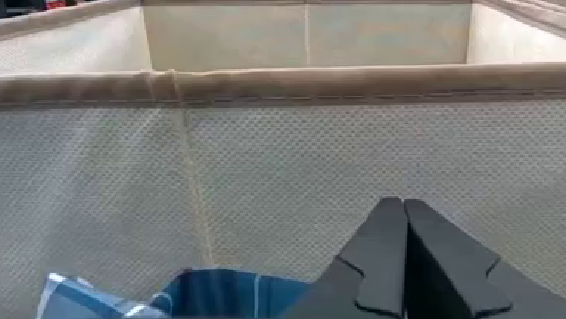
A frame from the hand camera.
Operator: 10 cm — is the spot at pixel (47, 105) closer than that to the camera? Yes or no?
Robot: No
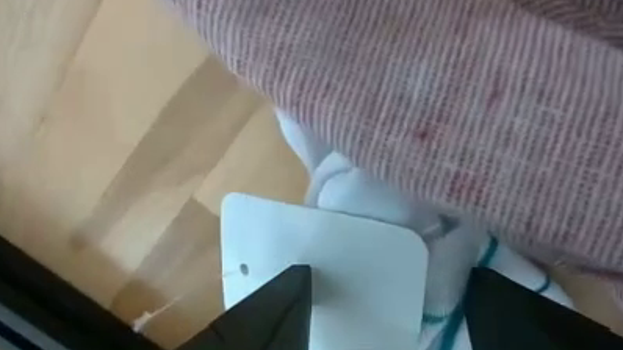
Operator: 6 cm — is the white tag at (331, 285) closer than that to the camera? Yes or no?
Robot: No
